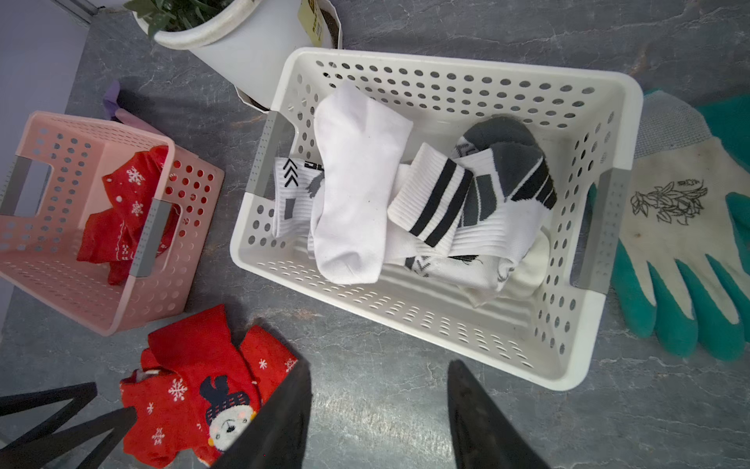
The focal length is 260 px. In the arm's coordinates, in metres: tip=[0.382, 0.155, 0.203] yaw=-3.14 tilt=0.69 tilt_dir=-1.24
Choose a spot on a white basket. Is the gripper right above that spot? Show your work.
White basket: at (446, 72)
Going straight down, the gripper lands at: (414, 326)
Error right in the image ≈ 0.030 m
Error up in the image ≈ 0.196 m
Image right, in the arm's axes = (cos(yaw), sin(yaw)) = (cos(-3.14), sin(-3.14)) = (-1.000, -0.002)
Image up, in the arm's axes = (-sin(yaw), cos(yaw)) = (0.002, -1.000)
Move = error right × image right + error up × image up = 0.030 × (-1.000, -0.002) + 0.196 × (0.002, -1.000) = (-0.030, -0.196) m
Goal = tip + move = (0.382, 0.155) + (-0.030, -0.196) = (0.352, -0.041) m
Length of the move = √((-0.030)² + (-0.196)²) = 0.198 m
Lined up (within 0.02 m)? 0.198 ≥ 0.02, so no
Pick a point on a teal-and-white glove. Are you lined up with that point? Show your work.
Teal-and-white glove: at (682, 228)
Going straight down, the gripper lands at: (414, 326)
Error right in the image ≈ 0.206 m
Error up in the image ≈ 0.073 m
Image right, in the arm's axes = (cos(yaw), sin(yaw)) = (cos(-3.14), sin(-3.14)) = (-1.000, -0.002)
Image up, in the arm's axes = (-sin(yaw), cos(yaw)) = (0.002, -1.000)
Move = error right × image right + error up × image up = 0.206 × (-1.000, -0.002) + 0.073 × (0.002, -1.000) = (-0.206, -0.073) m
Goal = tip + move = (0.382, 0.155) + (-0.206, -0.073) = (0.176, 0.082) m
Length of the move = √((-0.206)² + (-0.073)²) = 0.219 m
Lined up (within 0.02 m)? 0.219 ≥ 0.02, so no
